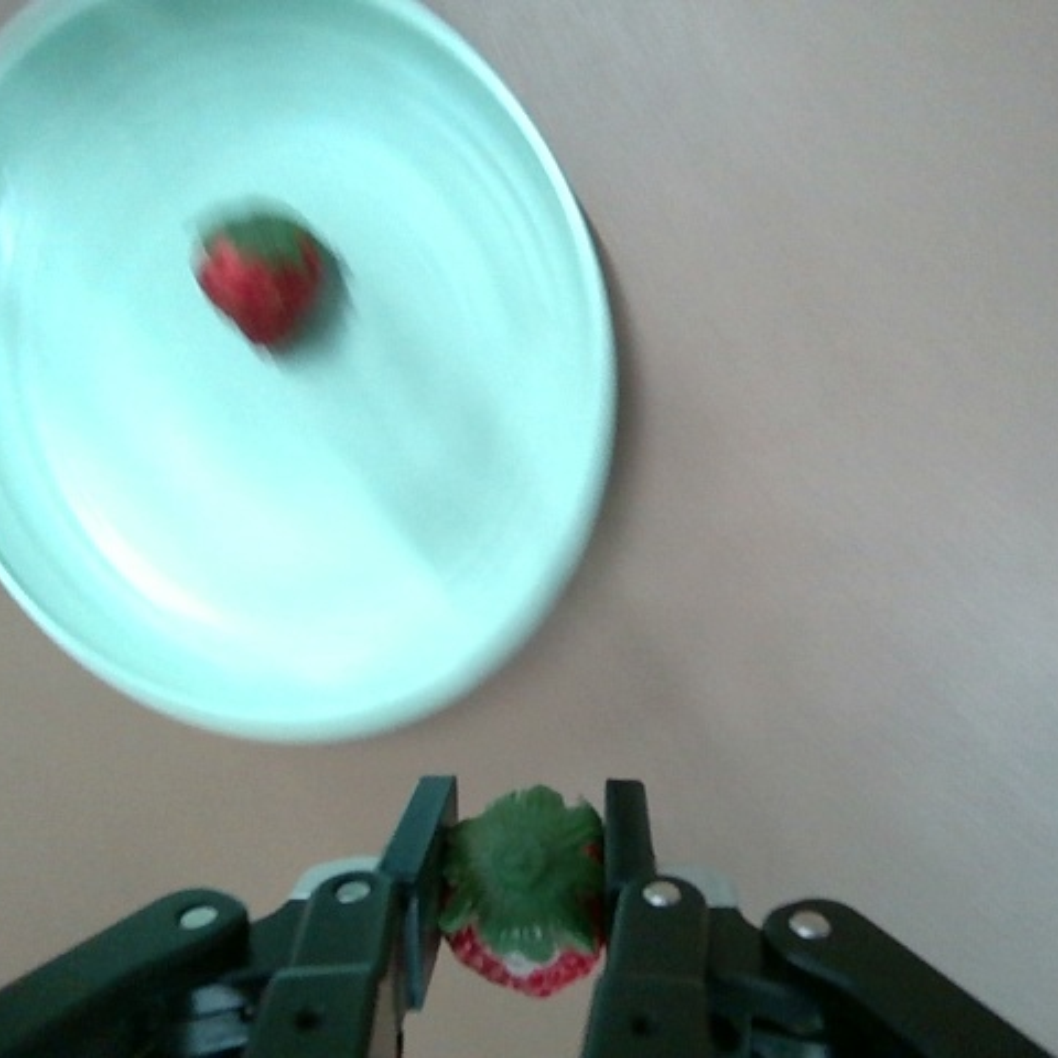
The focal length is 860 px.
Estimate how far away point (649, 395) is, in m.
0.23
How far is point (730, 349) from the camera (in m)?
0.22
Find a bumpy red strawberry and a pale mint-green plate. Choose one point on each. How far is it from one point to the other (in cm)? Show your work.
Bumpy red strawberry: at (523, 871), depth ≈ 13.3 cm
Pale mint-green plate: at (294, 549), depth ≈ 25.0 cm
Offset across the image ≈ 9.0 cm
Depth offset = 25.0 - 13.3 = 11.7 cm
Distance = √(offset across the image² + depth offset²) = √(9.0² + 11.7²) = 14.8 cm
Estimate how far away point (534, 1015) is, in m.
0.28
